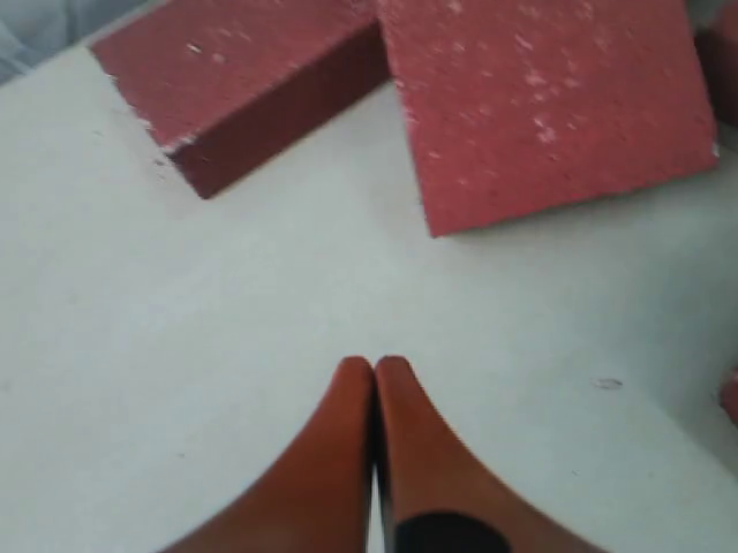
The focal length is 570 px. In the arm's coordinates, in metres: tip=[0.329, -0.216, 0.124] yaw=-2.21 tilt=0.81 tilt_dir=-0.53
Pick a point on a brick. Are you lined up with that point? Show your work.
Brick: pixel (544, 104)
Where the gripper would land if lowered straight down: (407, 462)
Offset right in the picture ≈ 0.064 m
Offset up in the picture ≈ 0.135 m
Picture right, in the arm's axes = (cos(yaw), sin(yaw)) = (cos(-2.21), sin(-2.21)) = (-0.597, -0.803)
Picture up, in the arm's axes = (-sin(yaw), cos(yaw)) = (0.803, -0.597)
Move = offset right · picture right + offset up · picture up = 0.064 · (-0.597, -0.803) + 0.135 · (0.803, -0.597) = (0.070, -0.132) m
New position = tip + move = (0.329, -0.216) + (0.070, -0.132) = (0.399, -0.348) m
Length of the move = √(0.070² + (-0.132)²) = 0.149 m
Lined up (within 0.02 m)? 0.149 ≥ 0.02, so no
